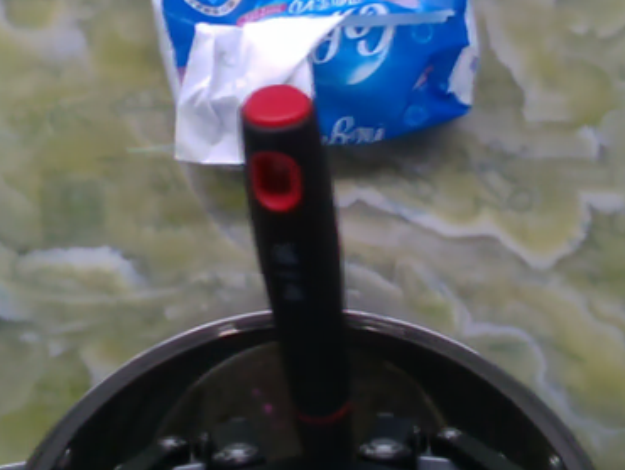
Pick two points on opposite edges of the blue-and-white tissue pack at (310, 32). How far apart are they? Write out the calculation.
Actual size ~ 14.0 cm
Edges: (165, 55), (470, 8)
Apparent size = sqrt((470 - 165)**2 + (55 - 8)**2) = 309 px
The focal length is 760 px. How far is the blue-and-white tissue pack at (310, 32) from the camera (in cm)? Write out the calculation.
Depth = focal length * actual size / apparent size = 760 * 14.0 / 309 = 34.4 cm
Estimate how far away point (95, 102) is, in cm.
38.6
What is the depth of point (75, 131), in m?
0.387
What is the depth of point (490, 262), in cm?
40.3
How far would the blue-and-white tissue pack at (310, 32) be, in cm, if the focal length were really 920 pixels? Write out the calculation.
Depth = focal length * actual size / apparent size = 920 * 14.0 / 309 = 41.7 cm
